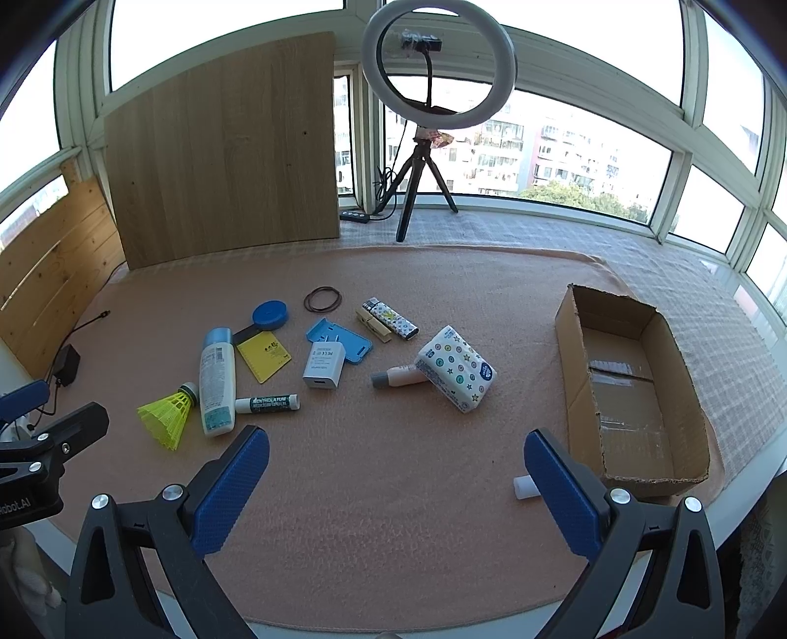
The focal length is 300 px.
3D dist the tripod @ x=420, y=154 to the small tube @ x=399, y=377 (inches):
16.7
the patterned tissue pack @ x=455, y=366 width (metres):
0.076
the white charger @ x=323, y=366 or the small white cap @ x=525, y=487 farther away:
white charger
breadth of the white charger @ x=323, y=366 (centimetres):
3.9
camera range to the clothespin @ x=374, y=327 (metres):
0.365
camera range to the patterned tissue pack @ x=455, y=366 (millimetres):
289
